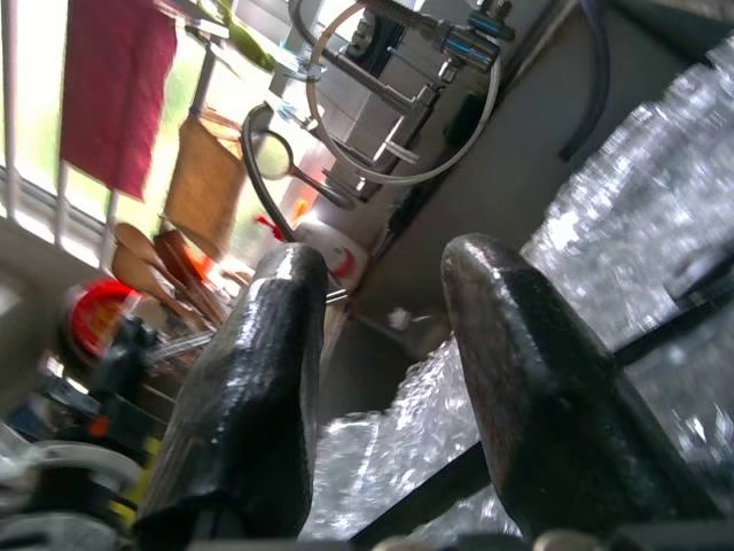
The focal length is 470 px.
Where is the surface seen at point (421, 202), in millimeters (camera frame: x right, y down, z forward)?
(70, -85, 598)

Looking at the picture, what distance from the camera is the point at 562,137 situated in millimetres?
503

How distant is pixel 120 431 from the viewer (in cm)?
29.2

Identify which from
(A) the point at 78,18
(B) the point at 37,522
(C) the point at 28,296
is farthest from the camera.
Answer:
(C) the point at 28,296

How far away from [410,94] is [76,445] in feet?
1.570

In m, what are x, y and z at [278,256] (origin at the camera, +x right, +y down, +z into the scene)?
(-0.017, -0.002, 0.087)

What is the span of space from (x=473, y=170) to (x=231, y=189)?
389 millimetres

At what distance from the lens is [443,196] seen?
582 mm

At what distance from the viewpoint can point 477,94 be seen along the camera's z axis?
51.4 cm

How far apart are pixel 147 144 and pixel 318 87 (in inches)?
12.65

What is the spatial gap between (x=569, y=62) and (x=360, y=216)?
35.1 centimetres

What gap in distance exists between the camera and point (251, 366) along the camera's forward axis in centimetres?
6.0

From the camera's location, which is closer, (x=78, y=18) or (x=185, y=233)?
(x=78, y=18)

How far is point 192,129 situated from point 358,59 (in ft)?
0.901

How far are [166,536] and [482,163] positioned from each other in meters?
0.535

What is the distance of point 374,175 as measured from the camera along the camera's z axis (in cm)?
58.9

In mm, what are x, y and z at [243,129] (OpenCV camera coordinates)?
(-151, -169, 560)

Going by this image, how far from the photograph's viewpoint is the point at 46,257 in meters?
0.919

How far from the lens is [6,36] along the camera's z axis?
0.724 m

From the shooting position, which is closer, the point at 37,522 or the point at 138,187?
the point at 37,522

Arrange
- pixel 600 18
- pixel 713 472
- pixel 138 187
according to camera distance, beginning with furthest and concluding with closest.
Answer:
pixel 138 187 > pixel 600 18 > pixel 713 472

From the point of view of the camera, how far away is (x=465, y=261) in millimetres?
89

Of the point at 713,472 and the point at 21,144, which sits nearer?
the point at 713,472
